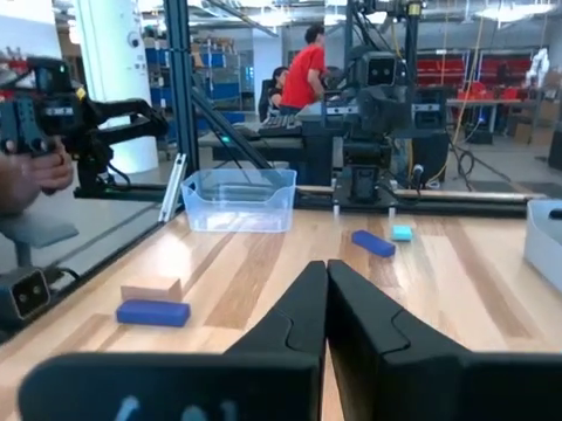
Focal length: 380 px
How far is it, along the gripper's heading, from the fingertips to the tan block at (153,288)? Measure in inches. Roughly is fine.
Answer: 11 in more.
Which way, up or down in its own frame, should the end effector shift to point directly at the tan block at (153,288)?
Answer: It's down in the gripper's frame.
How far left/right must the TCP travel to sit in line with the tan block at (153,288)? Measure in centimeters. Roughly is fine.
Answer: Around 16 cm to the left.
